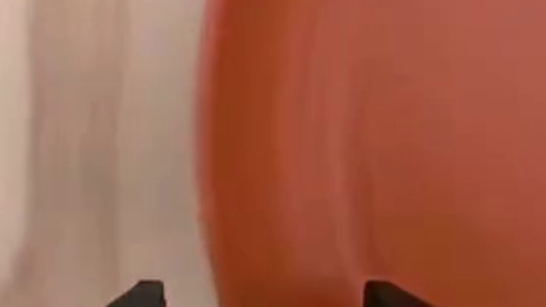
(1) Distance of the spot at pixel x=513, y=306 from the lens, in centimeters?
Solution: about 12.9 centimeters
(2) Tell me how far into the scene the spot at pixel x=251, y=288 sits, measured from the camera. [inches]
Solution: about 4.7 inches
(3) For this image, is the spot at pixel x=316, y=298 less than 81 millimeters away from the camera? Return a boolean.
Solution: false
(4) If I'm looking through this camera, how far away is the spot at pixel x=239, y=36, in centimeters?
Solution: about 11.7 centimeters
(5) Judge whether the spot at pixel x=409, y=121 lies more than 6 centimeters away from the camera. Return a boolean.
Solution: true
